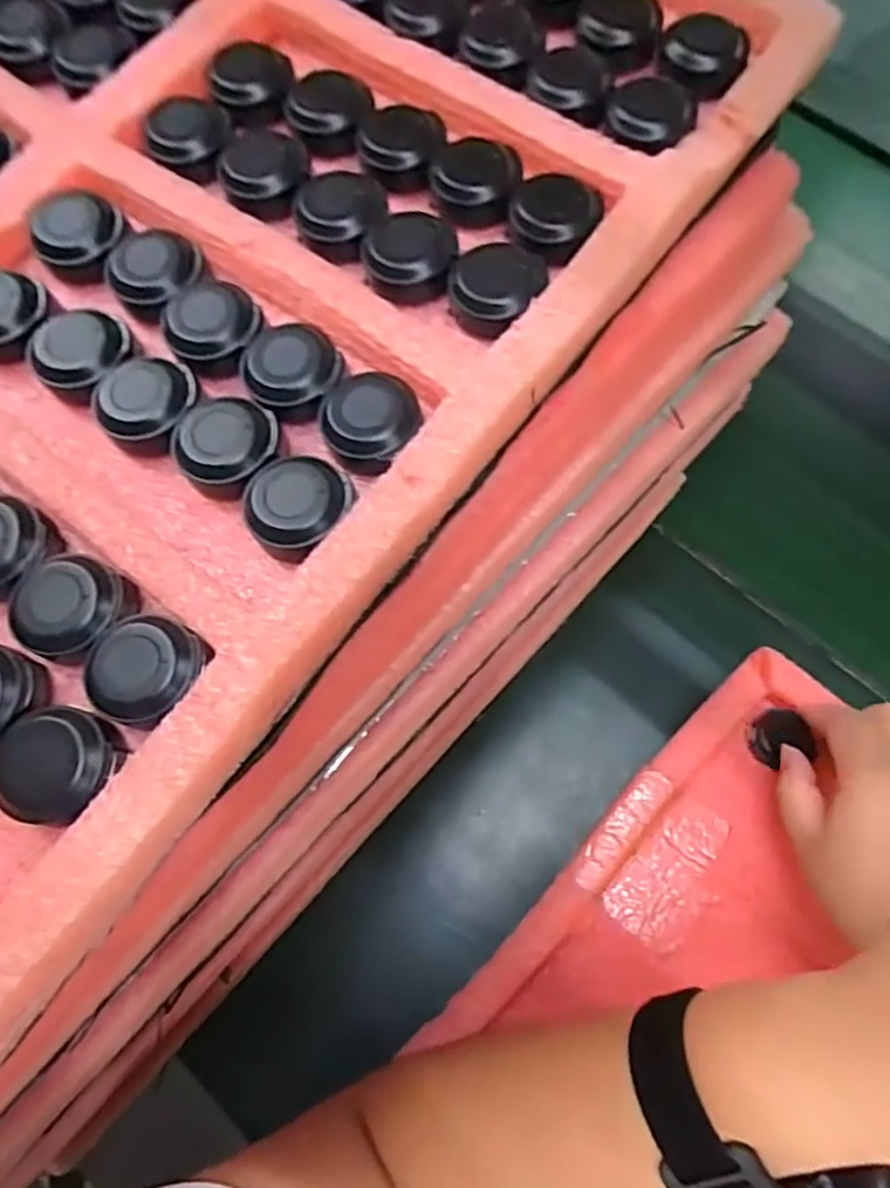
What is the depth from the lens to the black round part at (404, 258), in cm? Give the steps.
Edges: (361, 257), (457, 257)
Actual size across the line of sight ≈ 3.1 cm
Size in the image = 457 - 361 = 96 px
Focal length ≈ 680 px
Depth = focal length · actual size / size in the image = 680 · 3.1 / 96 = 22.0 cm
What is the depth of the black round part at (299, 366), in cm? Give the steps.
Edges: (318, 329), (262, 405)
Actual size across the line of sight ≈ 2.9 cm
Size in the image = √((318 - 262)² + (405 - 329)²) = 94 px
Depth = focal length · actual size / size in the image = 680 · 2.9 / 94 = 21.0 cm
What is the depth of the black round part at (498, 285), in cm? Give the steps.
Edges: (529, 252), (461, 328)
Actual size across the line of sight ≈ 3.2 cm
Size in the image = √((529 - 461)² + (328 - 252)²) = 102 px
Depth = focal length · actual size / size in the image = 680 · 3.2 / 102 = 21.3 cm
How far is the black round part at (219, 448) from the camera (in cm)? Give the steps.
Edges: (270, 412), (198, 489)
Actual size across the line of sight ≈ 3.1 cm
Size in the image = √((270 - 198)² + (489 - 412)²) = 105 px
Depth = focal length · actual size / size in the image = 680 · 3.1 / 105 = 20.1 cm
